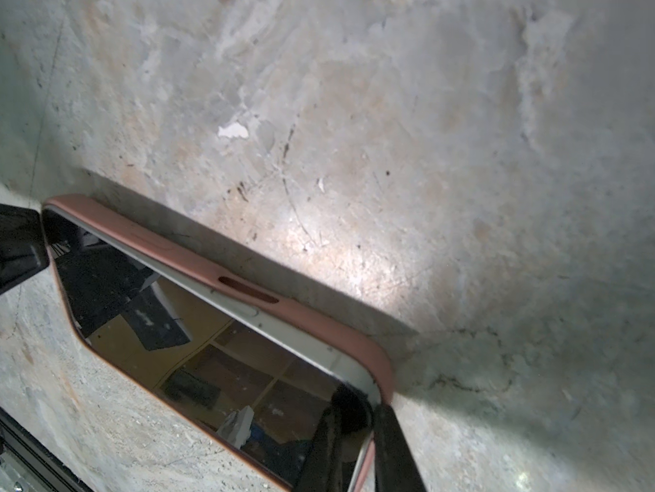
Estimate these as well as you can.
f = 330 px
Is the point at (x=152, y=387) nearer than 2.8 inches to the camera or not?
1: No 2: Yes

1

Need the farther of the point at (x=541, y=297) and the point at (x=185, y=90) from the camera.
1: the point at (x=185, y=90) 2: the point at (x=541, y=297)

1

Can you tell me whether the point at (x=55, y=220) or the point at (x=309, y=5) is closer to the camera?
1: the point at (x=309, y=5) 2: the point at (x=55, y=220)

1

